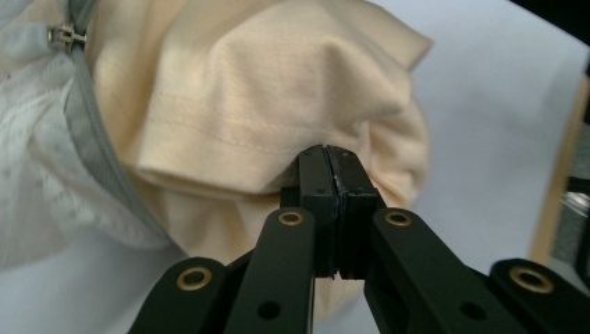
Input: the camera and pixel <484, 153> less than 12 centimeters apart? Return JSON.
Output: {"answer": false}
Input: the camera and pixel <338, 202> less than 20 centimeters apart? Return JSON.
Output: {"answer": true}
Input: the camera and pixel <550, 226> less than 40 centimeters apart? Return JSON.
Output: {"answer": true}
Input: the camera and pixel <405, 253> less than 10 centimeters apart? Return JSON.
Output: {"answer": true}
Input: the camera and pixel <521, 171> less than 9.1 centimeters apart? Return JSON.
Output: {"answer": false}
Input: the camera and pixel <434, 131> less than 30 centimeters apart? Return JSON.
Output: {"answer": true}
